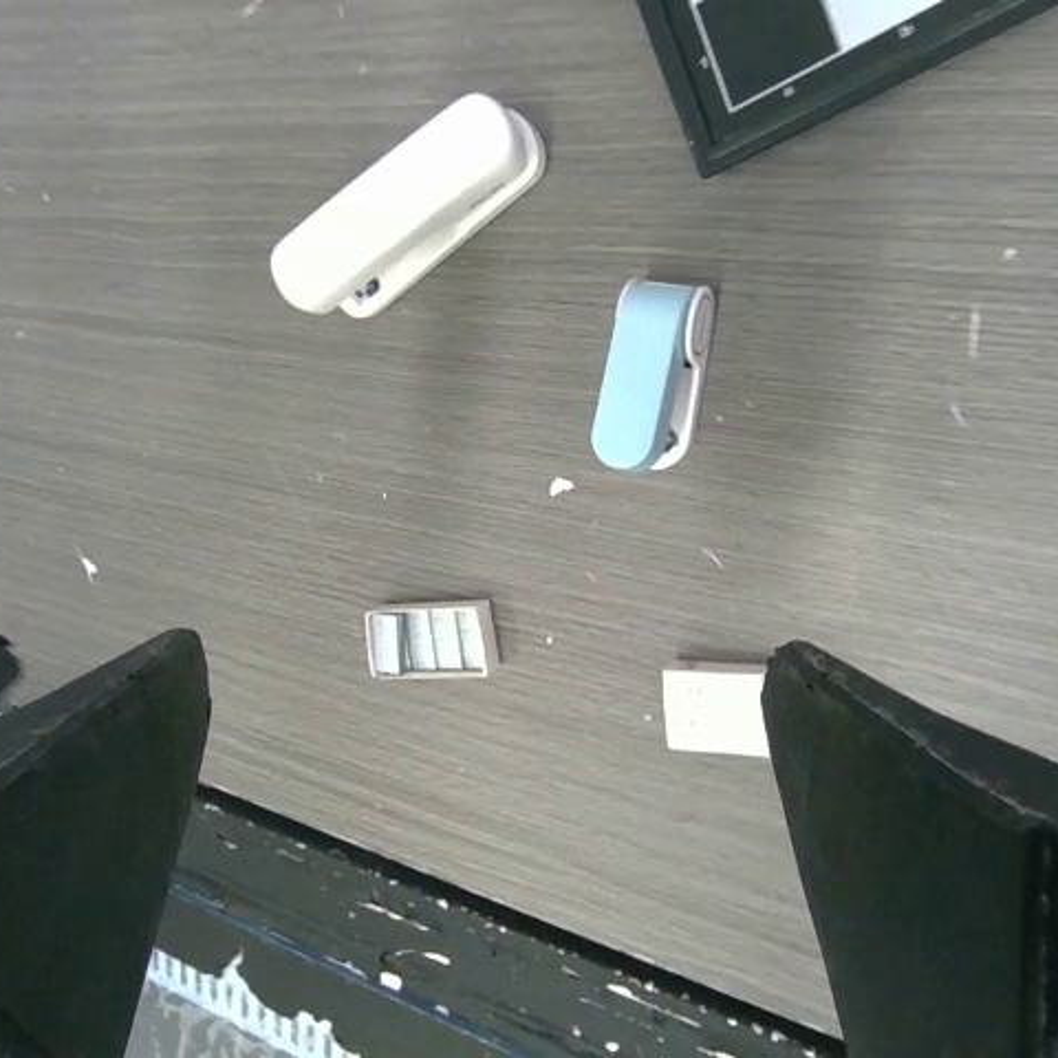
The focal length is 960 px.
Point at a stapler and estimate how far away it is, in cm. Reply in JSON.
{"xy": [646, 417], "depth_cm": 31.1}
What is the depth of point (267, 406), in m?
0.432
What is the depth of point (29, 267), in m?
0.485
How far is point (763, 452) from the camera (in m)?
0.336
